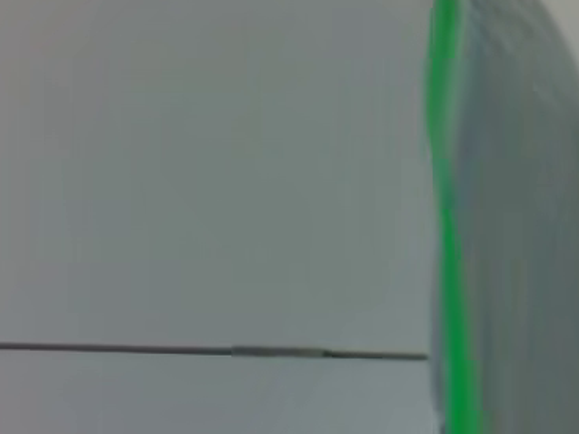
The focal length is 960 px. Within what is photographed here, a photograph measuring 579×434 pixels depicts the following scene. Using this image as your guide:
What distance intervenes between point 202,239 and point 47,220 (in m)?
0.078

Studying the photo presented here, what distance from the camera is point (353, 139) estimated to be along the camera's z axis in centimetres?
50.0

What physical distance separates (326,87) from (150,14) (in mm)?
101

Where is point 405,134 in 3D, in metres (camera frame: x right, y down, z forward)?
(0.060, -0.043, 0.504)

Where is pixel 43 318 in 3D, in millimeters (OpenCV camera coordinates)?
(-121, 50, 464)

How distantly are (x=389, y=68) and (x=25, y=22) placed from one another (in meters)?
0.192

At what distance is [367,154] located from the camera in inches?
19.65

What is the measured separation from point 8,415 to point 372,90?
0.810 ft

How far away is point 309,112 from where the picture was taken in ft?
1.646

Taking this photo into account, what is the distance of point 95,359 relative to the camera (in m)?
0.461

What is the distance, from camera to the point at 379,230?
49.0 centimetres

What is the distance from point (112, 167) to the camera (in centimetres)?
48.5

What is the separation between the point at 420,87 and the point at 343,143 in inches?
1.99

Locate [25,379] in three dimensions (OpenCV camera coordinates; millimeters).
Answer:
(-127, 79, 456)

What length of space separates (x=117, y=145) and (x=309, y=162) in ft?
0.325

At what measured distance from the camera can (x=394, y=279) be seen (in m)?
0.484

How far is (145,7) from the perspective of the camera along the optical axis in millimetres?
507

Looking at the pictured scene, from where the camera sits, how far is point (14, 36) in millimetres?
497
